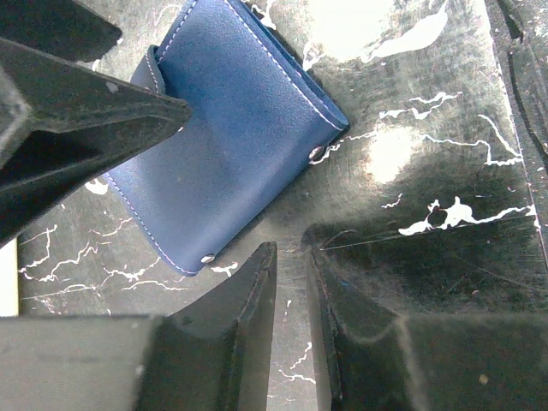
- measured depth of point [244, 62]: 14 cm
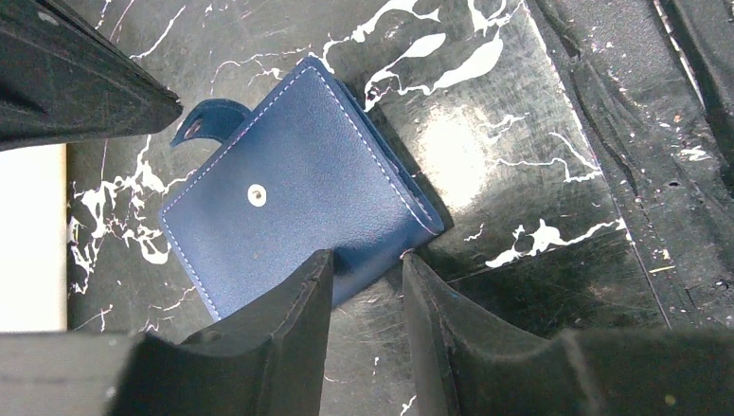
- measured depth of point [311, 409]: 10 cm
